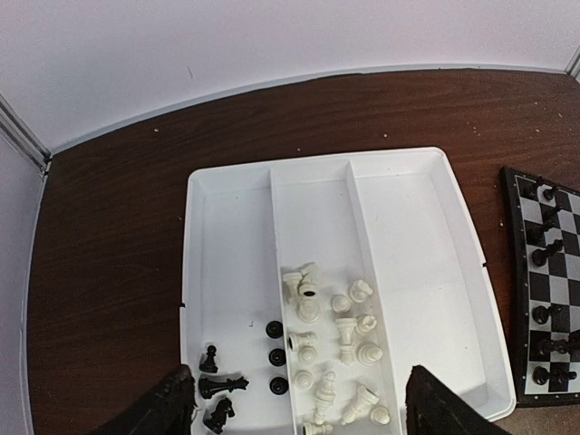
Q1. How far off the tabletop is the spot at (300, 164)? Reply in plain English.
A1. It's 3.7 centimeters up.

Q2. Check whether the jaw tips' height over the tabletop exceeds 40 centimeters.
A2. nope

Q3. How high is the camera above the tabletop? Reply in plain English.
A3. The camera is at 27.5 centimeters.

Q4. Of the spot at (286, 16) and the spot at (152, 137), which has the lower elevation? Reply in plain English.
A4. The spot at (152, 137) is lower.

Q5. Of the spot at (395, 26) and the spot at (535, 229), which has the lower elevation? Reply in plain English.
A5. It's the spot at (535, 229).

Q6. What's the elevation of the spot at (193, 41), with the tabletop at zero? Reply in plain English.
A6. It's 8.2 centimeters up.

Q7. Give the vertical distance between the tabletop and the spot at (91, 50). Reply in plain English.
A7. Its height is 12.2 centimeters.

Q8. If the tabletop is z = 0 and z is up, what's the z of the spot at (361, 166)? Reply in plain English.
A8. Its height is 2.4 centimeters.

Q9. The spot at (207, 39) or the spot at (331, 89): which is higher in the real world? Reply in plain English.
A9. The spot at (207, 39) is higher.

